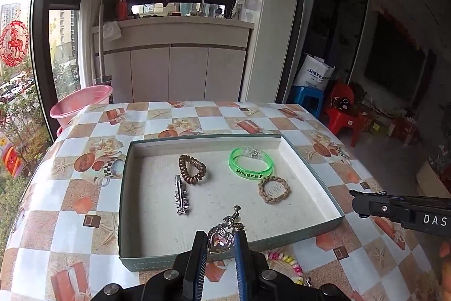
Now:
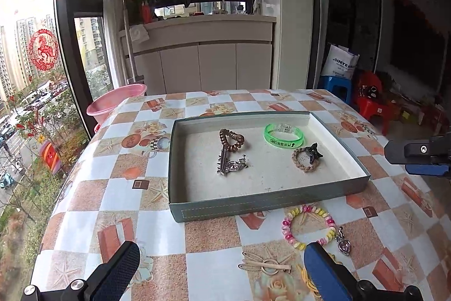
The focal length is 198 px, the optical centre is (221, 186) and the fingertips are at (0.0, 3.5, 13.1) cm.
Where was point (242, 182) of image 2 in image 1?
[202, 223]
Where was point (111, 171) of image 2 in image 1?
[62, 201]
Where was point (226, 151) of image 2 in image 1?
[186, 183]
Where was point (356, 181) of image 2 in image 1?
[327, 224]
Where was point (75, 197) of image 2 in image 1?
[26, 230]
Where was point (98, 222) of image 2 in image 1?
[51, 265]
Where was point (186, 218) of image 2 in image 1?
[140, 269]
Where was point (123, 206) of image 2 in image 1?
[74, 247]
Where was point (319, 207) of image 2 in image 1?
[286, 254]
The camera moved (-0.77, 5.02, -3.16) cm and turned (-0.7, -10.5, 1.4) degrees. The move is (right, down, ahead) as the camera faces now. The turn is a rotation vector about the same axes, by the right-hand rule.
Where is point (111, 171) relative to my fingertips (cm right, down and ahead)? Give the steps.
Match in image 1: (62, 201)
Lens distortion: too large to triangulate
Depth by eye ≈ 29.8 cm
Right of the camera ≈ -18.7 cm
Down from the camera ≈ -2.4 cm
From the fingertips = (right, down, depth) - fingertips = (-18.7, -2.4, 29.8) - (0.0, 3.5, 13.1) = (-18.7, -5.9, 16.7) cm
Between the fingers? no
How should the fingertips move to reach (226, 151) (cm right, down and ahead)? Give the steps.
Match in image 1: (186, 183)
Lens distortion: small
With the camera's turn undone = (186, 183) rotated by (0.7, 10.5, -1.4) degrees = (223, 181)
Parallax in y = 181 - 151 = 30 px
Pixels from centre = 181 - 186 = -5 px
Depth = (focal length · move down - pixels from centre · move ahead) / parallax = (198 · 5.02 - (-5) · (-3.16)) / 30 = (993.96 - 15.8) / 30 = 978.16 / 30 = 32.6 cm
Right of the camera = (x - centre x) · depth / focal length = (226 - 221) · 32.6 / 198 = 0.8 cm
Down from the camera = (y - centre y) · depth / focal length = (151 - 186) · 32.6 / 198 = -5.8 cm
From the fingertips = (right, down, depth) - fingertips = (0.8, -5.8, 32.6) - (0.0, 3.5, 13.1) = (0.8, -9.3, 19.5) cm
Between the fingers? no
